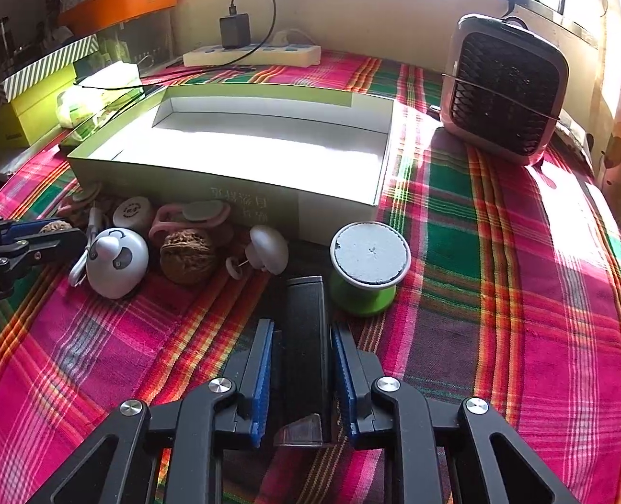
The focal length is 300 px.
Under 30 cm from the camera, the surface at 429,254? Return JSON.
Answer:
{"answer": true}
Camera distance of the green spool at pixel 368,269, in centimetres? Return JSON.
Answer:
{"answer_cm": 11.5}
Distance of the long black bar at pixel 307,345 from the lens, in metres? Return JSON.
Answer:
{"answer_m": 0.102}
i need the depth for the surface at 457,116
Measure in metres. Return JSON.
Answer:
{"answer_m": 0.233}
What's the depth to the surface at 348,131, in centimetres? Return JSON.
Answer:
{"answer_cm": 24.1}
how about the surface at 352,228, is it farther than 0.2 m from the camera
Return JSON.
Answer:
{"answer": false}
